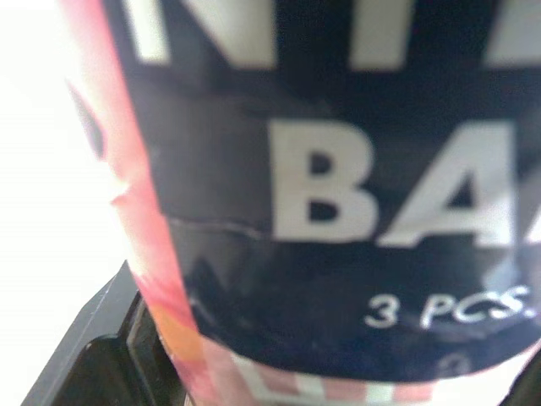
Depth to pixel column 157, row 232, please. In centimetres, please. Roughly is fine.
6
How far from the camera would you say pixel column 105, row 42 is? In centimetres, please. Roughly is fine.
5
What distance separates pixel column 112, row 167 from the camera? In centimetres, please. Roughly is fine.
6
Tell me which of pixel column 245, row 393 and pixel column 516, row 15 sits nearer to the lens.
pixel column 516, row 15
